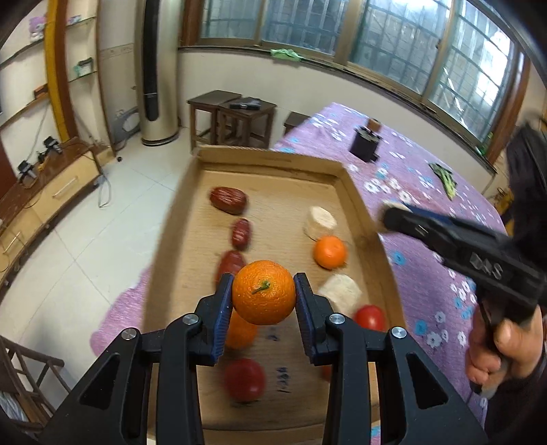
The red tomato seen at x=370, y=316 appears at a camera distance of 15.0 centimetres.
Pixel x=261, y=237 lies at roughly 21.8 centimetres from the camera.
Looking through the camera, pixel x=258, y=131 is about 156.1 centimetres away.
